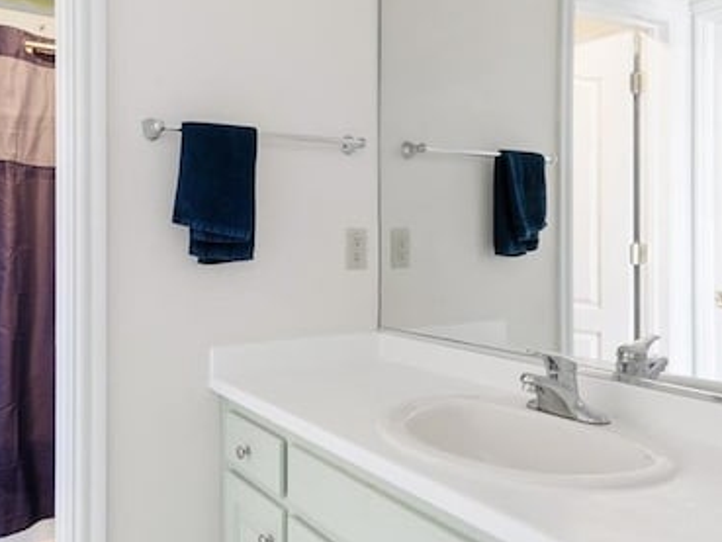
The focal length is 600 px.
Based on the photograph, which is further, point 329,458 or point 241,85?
point 241,85

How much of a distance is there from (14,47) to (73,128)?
1176 mm

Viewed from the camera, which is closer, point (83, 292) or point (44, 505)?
point (83, 292)

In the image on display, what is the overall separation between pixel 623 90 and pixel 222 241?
0.95 meters

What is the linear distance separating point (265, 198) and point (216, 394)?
0.53m

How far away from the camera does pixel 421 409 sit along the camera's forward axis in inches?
50.9

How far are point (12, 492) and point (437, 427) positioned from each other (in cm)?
176

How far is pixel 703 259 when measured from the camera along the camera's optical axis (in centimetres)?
124

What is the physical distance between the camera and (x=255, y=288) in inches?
62.8

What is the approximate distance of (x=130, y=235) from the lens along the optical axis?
4.57ft

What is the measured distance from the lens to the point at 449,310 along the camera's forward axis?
170 centimetres

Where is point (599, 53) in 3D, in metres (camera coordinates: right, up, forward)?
(0.51, 0.47, 1.38)

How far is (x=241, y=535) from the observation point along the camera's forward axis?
1469mm

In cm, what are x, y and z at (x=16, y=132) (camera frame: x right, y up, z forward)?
(-132, 53, 213)

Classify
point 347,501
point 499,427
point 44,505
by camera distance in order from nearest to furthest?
point 347,501 < point 499,427 < point 44,505

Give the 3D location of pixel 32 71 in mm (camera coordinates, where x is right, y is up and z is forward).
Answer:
(-1270, 771, 2148)

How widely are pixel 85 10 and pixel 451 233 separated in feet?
3.60

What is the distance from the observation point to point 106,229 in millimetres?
1347

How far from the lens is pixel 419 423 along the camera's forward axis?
1.28m

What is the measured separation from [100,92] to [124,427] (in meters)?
0.80

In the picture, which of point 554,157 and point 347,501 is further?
point 554,157

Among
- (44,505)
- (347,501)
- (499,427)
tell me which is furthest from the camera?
(44,505)

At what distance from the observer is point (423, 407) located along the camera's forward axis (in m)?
1.30
